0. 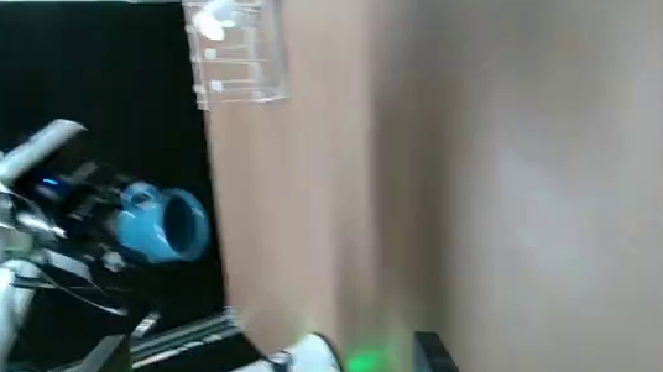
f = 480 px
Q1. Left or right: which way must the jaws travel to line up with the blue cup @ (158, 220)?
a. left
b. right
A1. a

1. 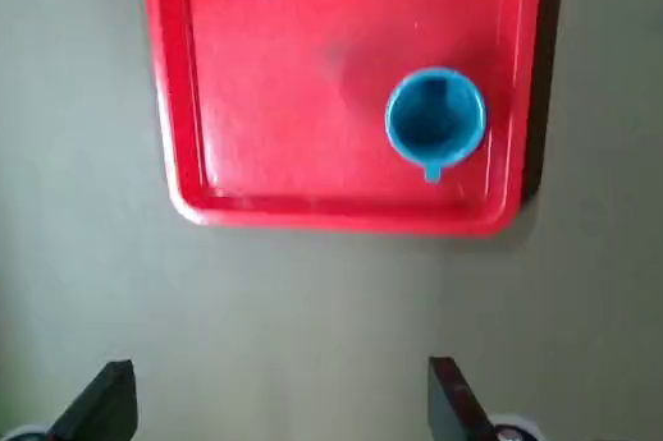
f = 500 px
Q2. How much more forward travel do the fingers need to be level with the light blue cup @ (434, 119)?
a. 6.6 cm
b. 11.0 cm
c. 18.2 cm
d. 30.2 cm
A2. d

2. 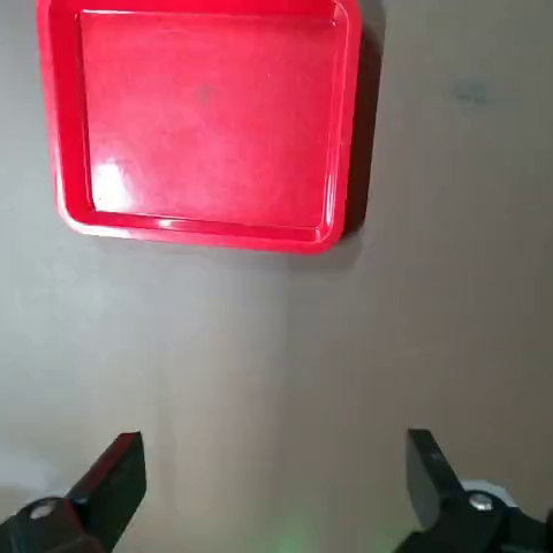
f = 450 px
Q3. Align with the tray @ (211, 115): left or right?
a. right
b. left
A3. b

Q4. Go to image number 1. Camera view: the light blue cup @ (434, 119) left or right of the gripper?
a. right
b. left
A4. a

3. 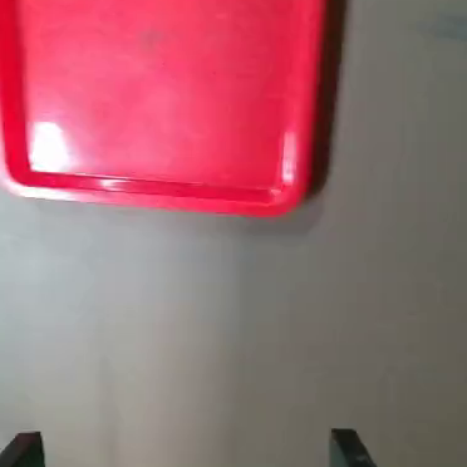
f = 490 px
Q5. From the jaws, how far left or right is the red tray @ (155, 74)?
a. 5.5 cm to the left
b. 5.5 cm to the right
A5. a

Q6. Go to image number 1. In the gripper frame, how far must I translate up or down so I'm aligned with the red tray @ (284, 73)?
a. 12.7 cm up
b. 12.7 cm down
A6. a

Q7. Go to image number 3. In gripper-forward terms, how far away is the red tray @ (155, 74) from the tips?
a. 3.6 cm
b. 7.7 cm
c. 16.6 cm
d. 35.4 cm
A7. d

